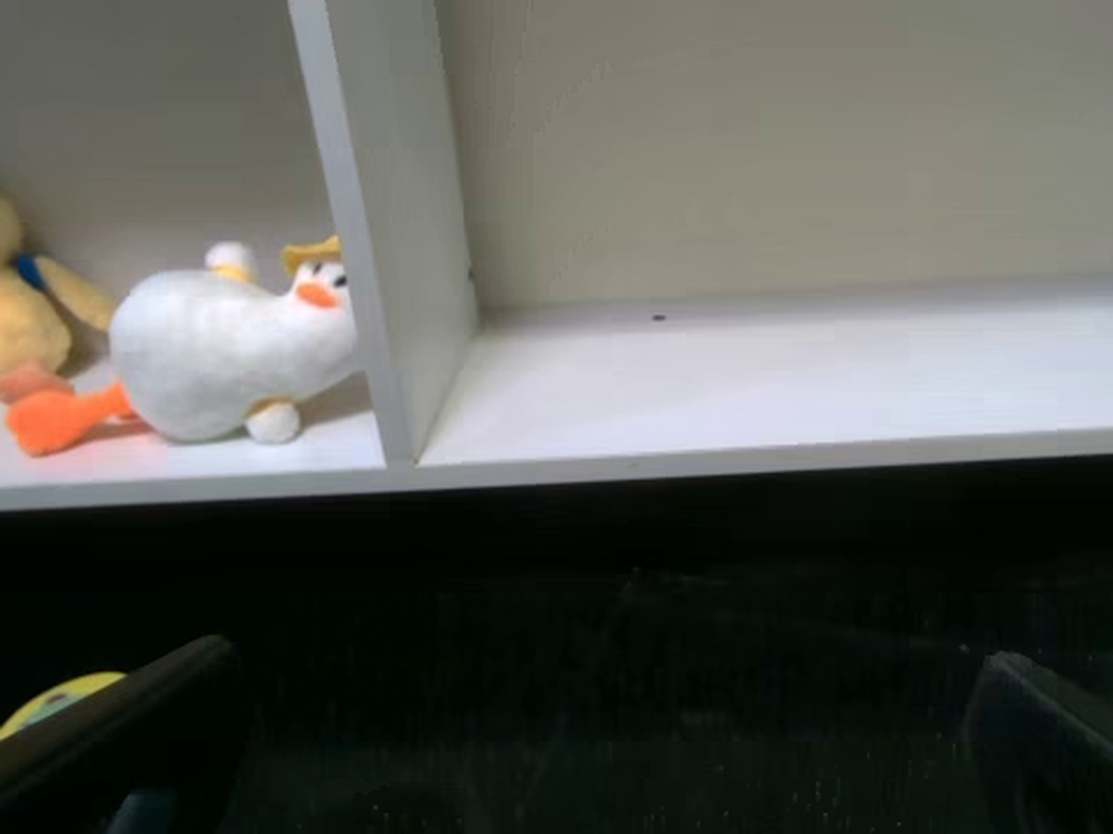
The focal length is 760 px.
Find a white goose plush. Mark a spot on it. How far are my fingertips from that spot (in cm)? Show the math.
Where the fingertips would meet: at (610, 657), depth ≈ 9.9 cm
White goose plush: at (228, 350), depth ≈ 31.7 cm
Ahead = object depth − fingertip depth = 31.7 − 9.9 = 21.8 cm
Right of the fingertips ≈ -15.9 cm
Down from the fingertips ≈ -6.1 cm
Total distance = √(ahead² + right² + down²) = √(21.8² + (-15.9)² + (-6.1)²) = 27.7 cm
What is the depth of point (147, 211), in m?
0.438
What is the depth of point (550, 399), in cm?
36.7
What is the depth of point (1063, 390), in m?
0.345
